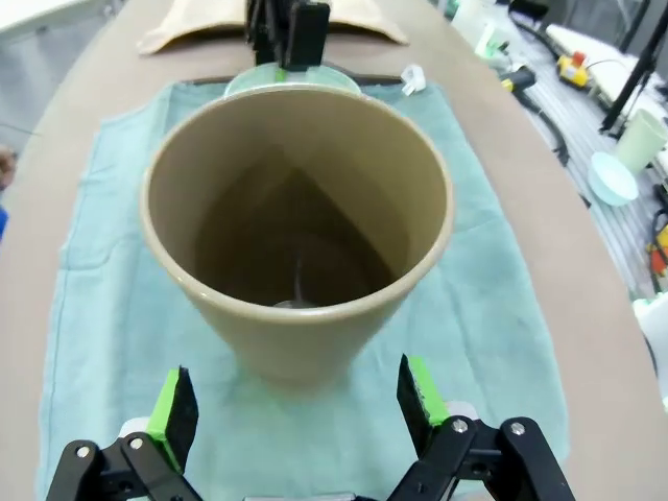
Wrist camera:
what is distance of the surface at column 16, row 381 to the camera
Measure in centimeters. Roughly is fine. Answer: 20
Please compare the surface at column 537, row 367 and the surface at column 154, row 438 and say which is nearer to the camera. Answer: surface at column 154, row 438
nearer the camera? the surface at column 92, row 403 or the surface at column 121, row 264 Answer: surface at column 92, row 403
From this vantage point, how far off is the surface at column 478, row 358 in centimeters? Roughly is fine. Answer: 24
